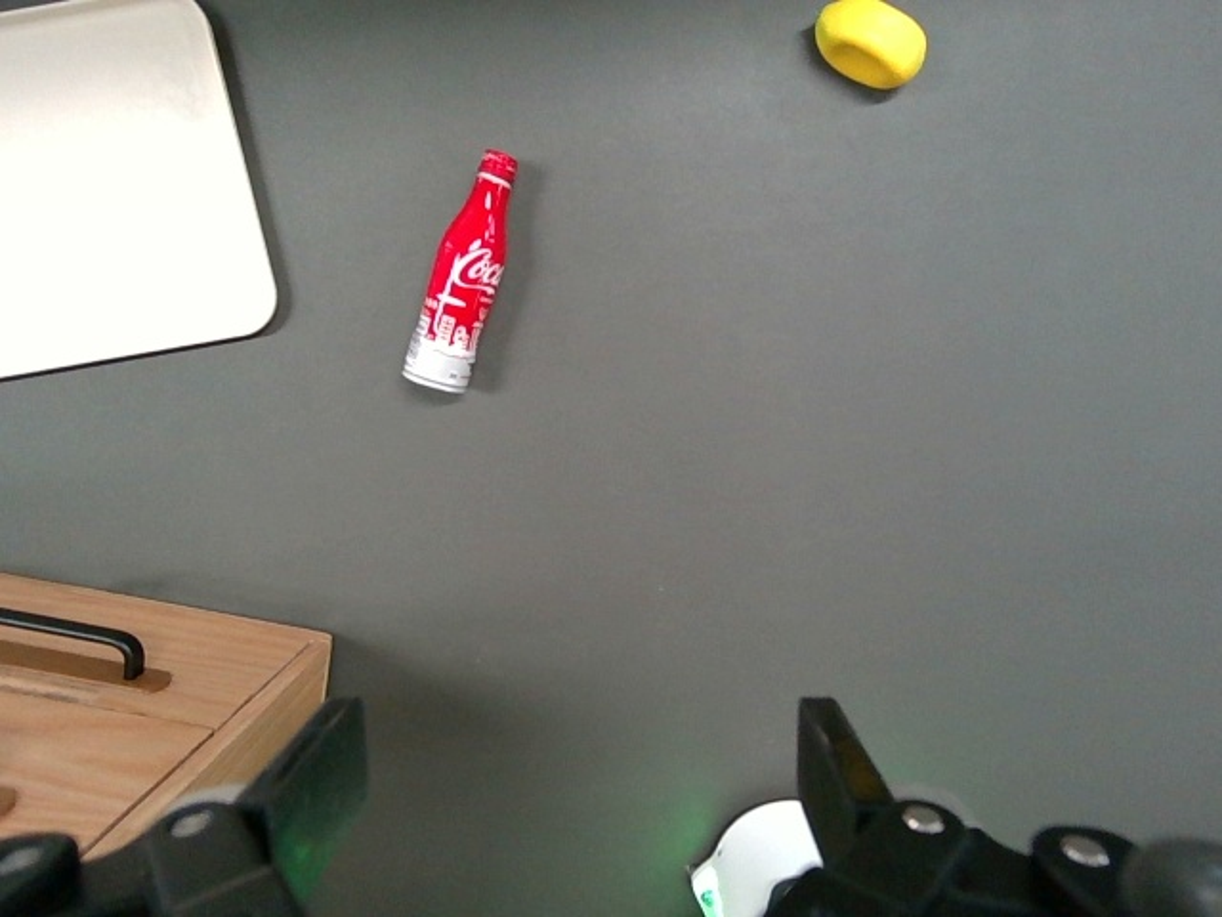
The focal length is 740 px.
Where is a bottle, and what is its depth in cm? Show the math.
Pixel: (463, 279)
Edges: (431, 389), (503, 151)
Apparent size = sqrt((503 - 431)^2 + (389 - 151)^2) = 249 px
Real size: about 18.8 cm
Distance = focal length * real size / apparent size = 740 * 18.8 / 249 = 55.9 cm
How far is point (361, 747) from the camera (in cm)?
14.1
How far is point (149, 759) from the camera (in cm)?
45.9
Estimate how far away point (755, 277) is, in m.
0.602
